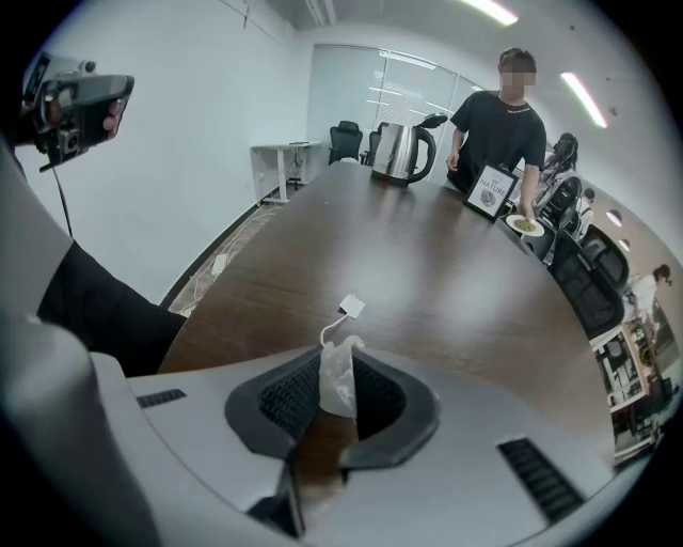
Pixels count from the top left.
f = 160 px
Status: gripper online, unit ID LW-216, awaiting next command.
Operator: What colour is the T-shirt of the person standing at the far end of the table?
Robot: Black
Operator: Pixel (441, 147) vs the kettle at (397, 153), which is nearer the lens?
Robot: The kettle at (397, 153)
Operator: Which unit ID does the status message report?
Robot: The unit ID is LW-216.
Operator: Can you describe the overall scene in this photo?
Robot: A gripper is holding a small pouch with a string and paper tag above a long table in an office-like room. Further along the table are a metal appliance with a handle, a framed sign and a plate, with a person standing beside them. Office chairs and other people can be seen in the background.
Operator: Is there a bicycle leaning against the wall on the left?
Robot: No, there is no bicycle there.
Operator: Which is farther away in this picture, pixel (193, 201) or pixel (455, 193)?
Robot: Pixel (193, 201)
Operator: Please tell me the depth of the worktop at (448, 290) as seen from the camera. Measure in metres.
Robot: Around 0.187m
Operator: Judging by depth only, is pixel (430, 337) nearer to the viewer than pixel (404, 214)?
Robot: Yes
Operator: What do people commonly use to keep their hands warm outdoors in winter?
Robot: Gloves or mittens
